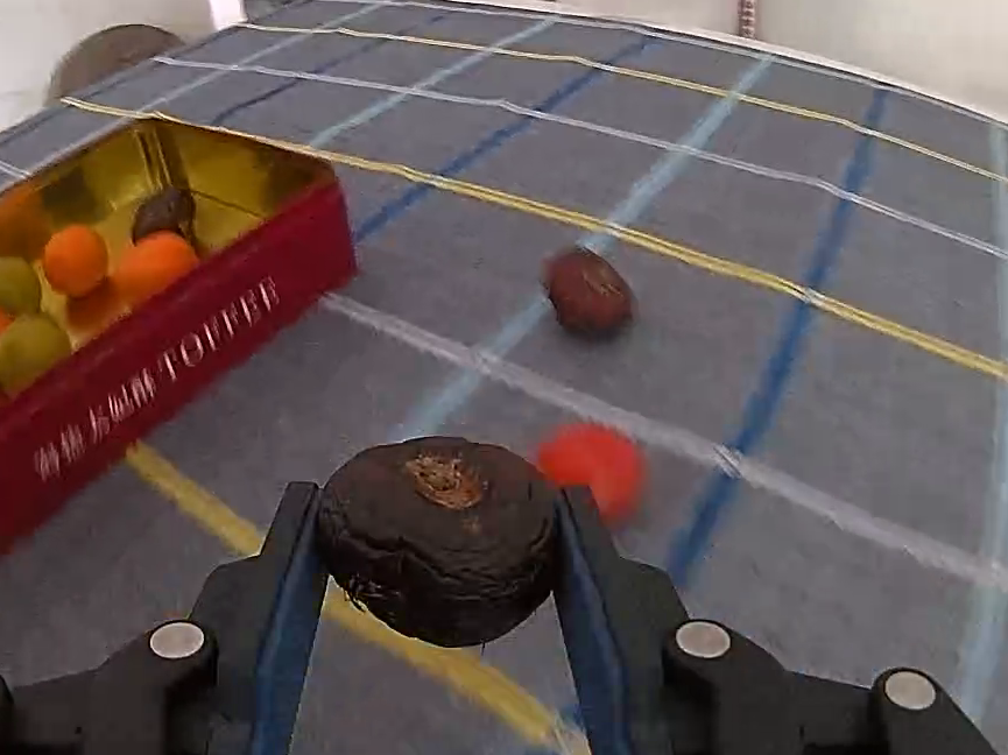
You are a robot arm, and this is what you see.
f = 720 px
right or left: where does the dark brown round fruit at [436, 556] have to go to get to the brown date?

right

For grasp planning: is the width of the brown date more than 6 centimeters? Reply YES or NO.

NO

In the photo, compared with the brown date, is the dark brown round fruit at [436, 556] down or up?

down

When the dark brown round fruit at [436, 556] is moved over to the brown date, does it end up farther from the camera or closer to it?

farther

